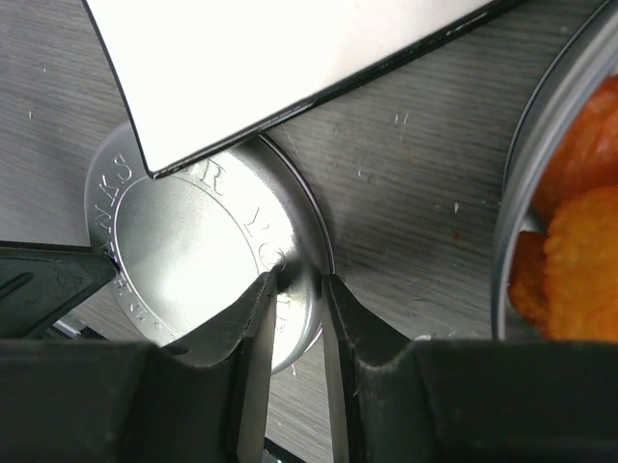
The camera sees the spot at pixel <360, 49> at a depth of 10.2 centimeters.
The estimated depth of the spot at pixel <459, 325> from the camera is 13.8 centimeters.
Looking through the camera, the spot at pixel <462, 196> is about 12.1 centimeters away.
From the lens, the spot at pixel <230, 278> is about 16.3 centimeters away.
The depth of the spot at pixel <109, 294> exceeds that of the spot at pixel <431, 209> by 12.0 centimeters.
